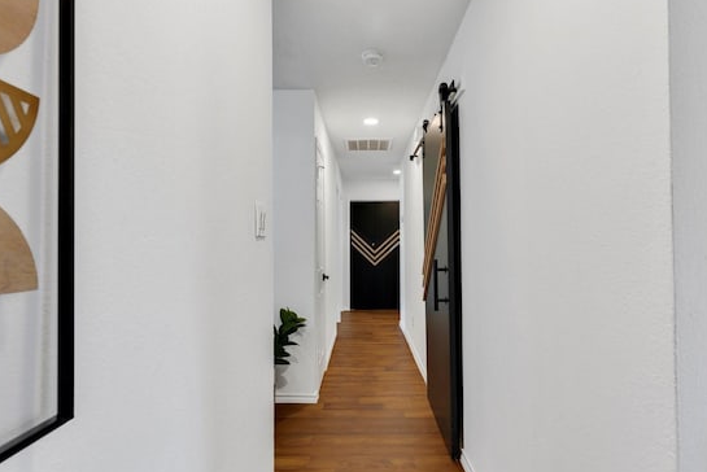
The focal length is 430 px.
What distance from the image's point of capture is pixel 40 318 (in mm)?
560

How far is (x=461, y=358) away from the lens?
247 cm

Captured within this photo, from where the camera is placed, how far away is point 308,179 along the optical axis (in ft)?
11.1

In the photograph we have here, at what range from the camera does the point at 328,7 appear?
2229 mm

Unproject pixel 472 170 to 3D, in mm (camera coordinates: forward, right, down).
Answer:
(2170, 599, -328)

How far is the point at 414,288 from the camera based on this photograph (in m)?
4.72

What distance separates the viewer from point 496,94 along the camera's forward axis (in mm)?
1789

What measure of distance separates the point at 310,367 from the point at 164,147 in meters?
2.75

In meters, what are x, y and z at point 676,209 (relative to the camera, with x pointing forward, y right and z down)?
(0.77, 0.58, -0.05)

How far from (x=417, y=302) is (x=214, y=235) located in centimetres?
368

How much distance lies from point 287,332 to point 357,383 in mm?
1001

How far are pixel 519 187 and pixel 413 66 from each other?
5.74ft

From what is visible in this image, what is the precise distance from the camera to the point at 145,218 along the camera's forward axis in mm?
825

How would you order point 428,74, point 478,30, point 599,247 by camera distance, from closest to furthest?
point 599,247 → point 478,30 → point 428,74

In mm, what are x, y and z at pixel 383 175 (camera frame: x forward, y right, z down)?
(7613, 525, -1057)

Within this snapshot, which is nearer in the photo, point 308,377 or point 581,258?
point 581,258

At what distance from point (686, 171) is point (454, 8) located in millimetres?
1800

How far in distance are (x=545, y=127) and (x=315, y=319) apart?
8.32ft

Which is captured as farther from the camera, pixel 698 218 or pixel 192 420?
pixel 192 420

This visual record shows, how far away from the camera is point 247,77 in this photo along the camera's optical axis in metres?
1.51

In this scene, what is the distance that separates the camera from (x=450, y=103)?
258 cm

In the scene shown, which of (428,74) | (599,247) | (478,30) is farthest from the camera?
(428,74)

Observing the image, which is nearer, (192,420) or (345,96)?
(192,420)
